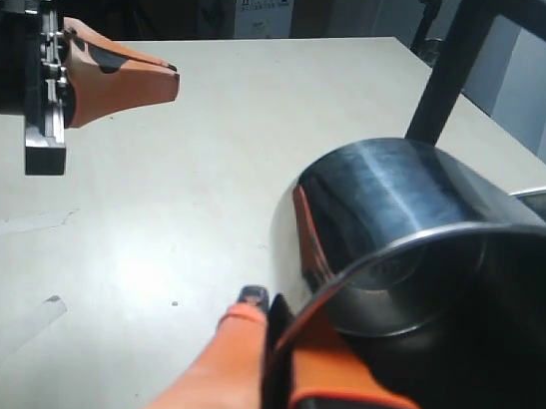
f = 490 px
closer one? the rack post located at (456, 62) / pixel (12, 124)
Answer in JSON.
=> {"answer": "rack post located at (456, 62)"}
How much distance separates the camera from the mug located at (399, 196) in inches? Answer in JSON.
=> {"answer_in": 3.9}
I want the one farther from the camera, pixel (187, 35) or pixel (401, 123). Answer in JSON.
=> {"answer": "pixel (187, 35)"}
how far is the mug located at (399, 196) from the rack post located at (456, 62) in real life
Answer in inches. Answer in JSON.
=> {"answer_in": 3.5}
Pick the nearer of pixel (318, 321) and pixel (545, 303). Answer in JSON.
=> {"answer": "pixel (318, 321)"}
